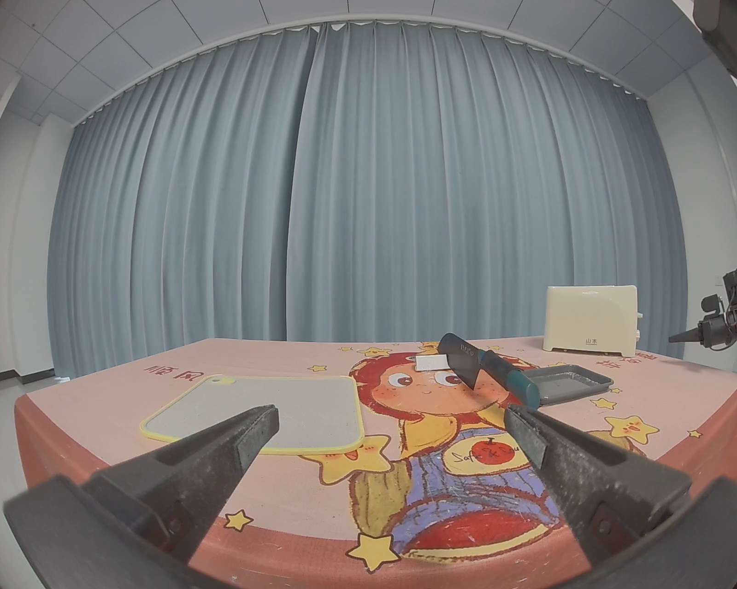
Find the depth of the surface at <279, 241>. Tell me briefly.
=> Close to 1160 millimeters.
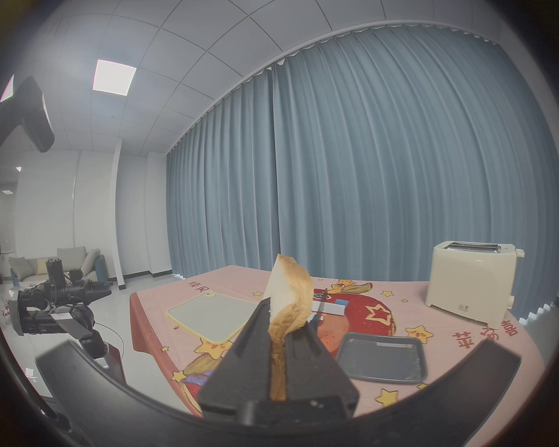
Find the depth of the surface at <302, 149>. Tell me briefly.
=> Close to 1146 millimeters.
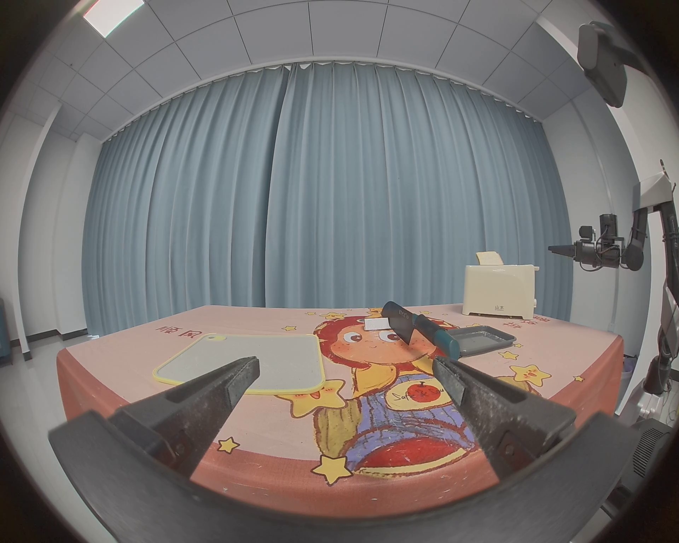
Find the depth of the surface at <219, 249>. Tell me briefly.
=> Close to 809 millimeters.
